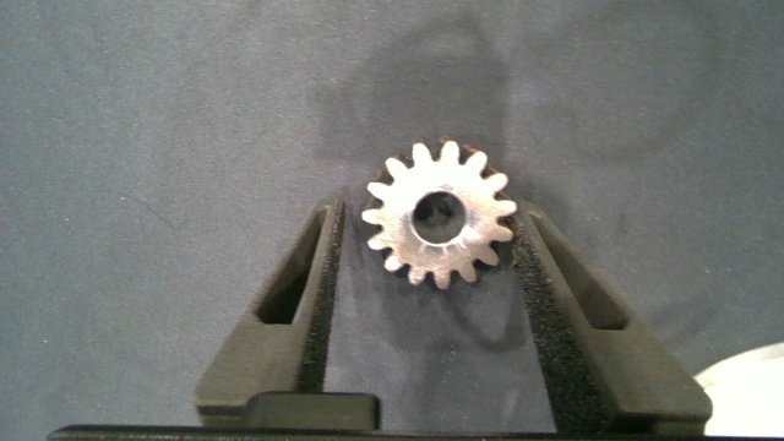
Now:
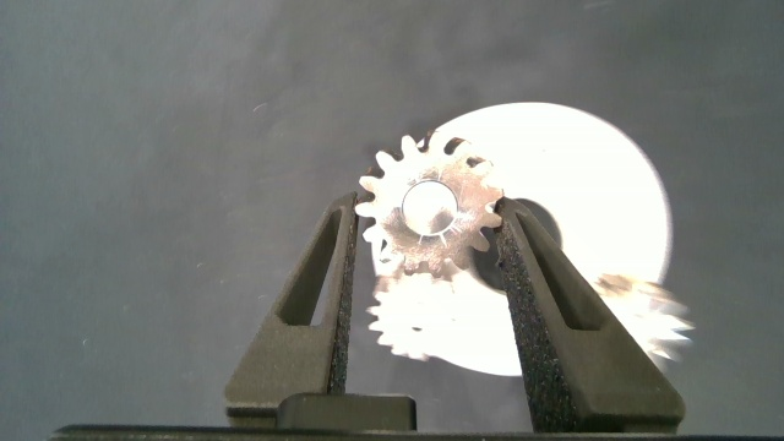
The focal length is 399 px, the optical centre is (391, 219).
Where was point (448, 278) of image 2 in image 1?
moved
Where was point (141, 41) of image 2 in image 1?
[398, 120]
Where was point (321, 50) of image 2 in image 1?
[645, 204]
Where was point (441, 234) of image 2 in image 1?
moved
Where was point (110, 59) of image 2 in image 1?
[343, 132]
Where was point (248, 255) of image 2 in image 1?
[443, 415]
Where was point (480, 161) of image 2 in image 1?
moved
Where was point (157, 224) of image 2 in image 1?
[335, 354]
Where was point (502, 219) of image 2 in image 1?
on the gripper
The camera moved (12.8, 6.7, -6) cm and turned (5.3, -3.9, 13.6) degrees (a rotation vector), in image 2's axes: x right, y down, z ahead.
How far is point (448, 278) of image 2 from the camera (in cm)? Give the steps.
Same point in image 1: it moved, so can't triangulate
Estimated depth ≈ 11.5 cm
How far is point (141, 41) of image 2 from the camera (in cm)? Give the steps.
Same point in image 1: (398, 120)
Lens distortion: small
Without the rotation = (398, 120) rotated by (-5.3, 3.9, -13.6) degrees = (406, 156)
Parallax in x = 406 − 141 = 265 px
Pixels from centre = 406 − 391 = 15 px
Depth = (focal length × move right − pixels from centre × move ahead) / parallax = (399 × 12.8 − 15 × (-6)) / 265 = (5107.2 − (-90)) / 265 = 5197.2 / 265 = 19.6 cm
